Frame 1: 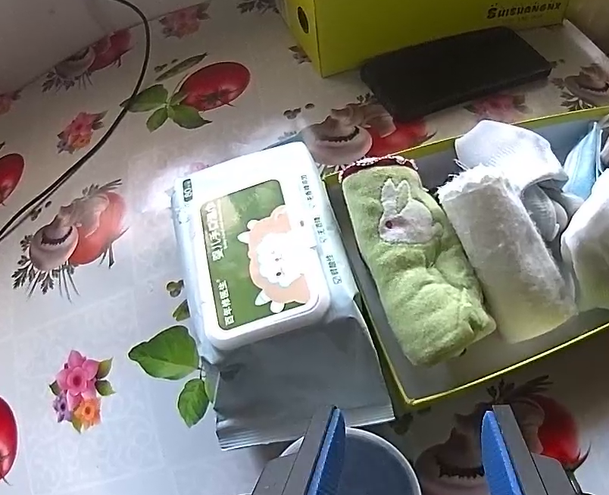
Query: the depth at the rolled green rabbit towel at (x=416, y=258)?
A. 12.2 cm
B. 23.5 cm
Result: B. 23.5 cm
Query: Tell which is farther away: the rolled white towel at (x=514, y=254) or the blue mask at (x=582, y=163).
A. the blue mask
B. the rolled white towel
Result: A. the blue mask
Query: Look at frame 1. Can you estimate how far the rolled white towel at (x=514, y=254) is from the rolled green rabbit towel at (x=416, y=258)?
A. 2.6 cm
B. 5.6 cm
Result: B. 5.6 cm
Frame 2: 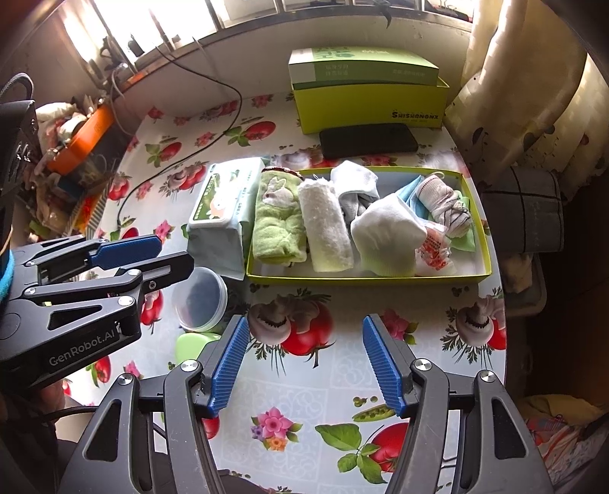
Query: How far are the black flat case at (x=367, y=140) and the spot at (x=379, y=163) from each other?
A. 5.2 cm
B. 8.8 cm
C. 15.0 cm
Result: A. 5.2 cm
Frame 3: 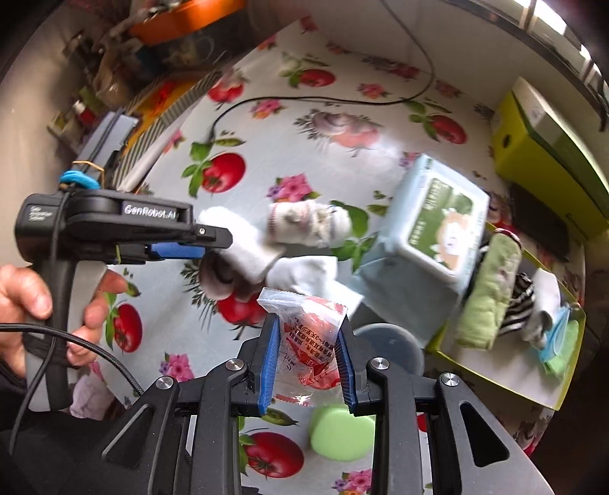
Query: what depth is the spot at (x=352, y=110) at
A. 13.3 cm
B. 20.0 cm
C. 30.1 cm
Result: C. 30.1 cm
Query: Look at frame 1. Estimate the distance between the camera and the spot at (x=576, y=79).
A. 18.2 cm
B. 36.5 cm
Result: B. 36.5 cm
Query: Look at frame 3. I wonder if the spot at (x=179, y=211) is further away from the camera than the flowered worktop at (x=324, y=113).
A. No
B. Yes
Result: A. No
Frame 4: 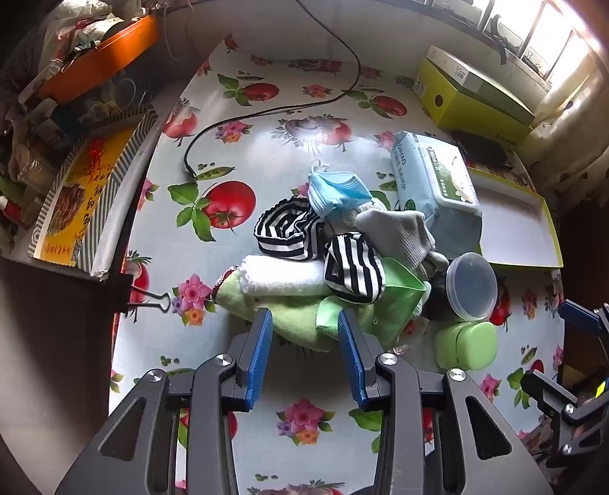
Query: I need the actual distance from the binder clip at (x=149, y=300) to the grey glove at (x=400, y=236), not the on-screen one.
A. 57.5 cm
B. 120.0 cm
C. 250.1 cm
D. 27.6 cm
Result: D. 27.6 cm
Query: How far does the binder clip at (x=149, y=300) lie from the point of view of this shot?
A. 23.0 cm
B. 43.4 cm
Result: A. 23.0 cm
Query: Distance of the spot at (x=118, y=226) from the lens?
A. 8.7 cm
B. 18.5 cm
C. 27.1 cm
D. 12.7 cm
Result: C. 27.1 cm
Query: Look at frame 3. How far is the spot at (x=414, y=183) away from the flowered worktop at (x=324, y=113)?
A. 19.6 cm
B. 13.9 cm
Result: A. 19.6 cm
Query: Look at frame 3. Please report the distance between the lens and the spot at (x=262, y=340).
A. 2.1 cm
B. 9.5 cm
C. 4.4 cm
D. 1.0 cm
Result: B. 9.5 cm
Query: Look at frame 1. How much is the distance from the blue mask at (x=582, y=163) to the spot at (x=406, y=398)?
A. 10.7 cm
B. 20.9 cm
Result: B. 20.9 cm
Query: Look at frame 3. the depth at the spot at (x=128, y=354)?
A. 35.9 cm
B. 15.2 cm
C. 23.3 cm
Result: C. 23.3 cm
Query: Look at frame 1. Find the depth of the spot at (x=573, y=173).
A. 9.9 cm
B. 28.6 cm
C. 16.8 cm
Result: B. 28.6 cm
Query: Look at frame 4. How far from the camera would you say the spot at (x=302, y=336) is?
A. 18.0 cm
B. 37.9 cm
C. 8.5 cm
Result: A. 18.0 cm
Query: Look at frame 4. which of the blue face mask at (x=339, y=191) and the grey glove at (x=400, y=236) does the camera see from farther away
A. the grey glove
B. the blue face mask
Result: B. the blue face mask
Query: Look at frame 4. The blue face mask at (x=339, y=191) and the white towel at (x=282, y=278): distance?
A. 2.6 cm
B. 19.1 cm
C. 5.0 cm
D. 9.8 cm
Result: D. 9.8 cm
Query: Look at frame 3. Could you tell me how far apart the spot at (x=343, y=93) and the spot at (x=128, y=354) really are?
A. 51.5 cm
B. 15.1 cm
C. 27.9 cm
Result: A. 51.5 cm
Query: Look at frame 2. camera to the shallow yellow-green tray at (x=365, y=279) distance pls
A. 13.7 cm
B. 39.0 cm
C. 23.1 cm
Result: C. 23.1 cm
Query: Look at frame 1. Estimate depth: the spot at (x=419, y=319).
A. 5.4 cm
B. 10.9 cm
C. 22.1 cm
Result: C. 22.1 cm
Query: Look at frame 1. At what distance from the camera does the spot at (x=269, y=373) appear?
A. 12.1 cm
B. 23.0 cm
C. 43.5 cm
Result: B. 23.0 cm
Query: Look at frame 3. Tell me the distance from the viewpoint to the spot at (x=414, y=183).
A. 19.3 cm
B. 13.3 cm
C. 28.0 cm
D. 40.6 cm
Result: A. 19.3 cm
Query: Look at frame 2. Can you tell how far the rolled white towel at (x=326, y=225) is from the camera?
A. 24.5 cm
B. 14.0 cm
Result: A. 24.5 cm
